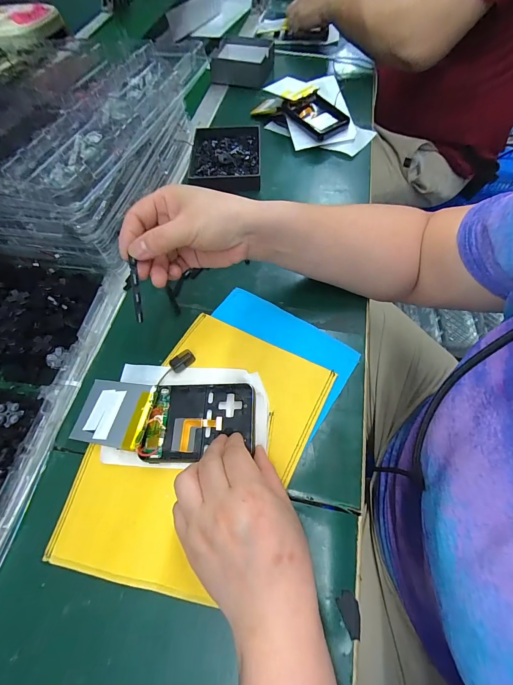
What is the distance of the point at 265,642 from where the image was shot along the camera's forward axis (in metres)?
0.179

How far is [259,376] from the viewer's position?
314mm

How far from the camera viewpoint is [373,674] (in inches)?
12.17

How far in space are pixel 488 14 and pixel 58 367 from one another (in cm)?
87.7

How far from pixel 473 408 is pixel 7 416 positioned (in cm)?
41.1

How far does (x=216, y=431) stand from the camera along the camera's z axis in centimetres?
28.8

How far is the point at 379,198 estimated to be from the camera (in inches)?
30.96

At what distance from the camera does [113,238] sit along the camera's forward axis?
379mm

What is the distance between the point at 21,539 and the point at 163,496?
5.03 inches

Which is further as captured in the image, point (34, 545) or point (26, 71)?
point (26, 71)

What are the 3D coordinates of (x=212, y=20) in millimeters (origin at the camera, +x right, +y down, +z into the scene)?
(-124, -917, 861)

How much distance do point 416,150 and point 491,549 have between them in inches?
31.87

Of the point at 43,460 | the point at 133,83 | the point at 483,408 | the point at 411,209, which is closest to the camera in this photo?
the point at 483,408

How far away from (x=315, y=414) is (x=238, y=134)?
19.47 inches

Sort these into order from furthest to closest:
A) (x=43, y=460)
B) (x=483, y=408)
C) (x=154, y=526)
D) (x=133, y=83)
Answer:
(x=133, y=83), (x=43, y=460), (x=154, y=526), (x=483, y=408)

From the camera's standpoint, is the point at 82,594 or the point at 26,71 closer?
the point at 82,594

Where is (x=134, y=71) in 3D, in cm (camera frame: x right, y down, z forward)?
(-18.4, -41.0, 45.7)

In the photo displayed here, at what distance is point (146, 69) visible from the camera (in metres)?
0.453

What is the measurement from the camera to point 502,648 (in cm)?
17.0

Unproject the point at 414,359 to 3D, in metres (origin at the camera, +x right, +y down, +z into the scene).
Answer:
(0.244, 0.027, 0.465)

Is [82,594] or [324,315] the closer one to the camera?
[82,594]

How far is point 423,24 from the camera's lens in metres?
0.534

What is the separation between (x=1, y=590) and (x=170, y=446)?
169 millimetres
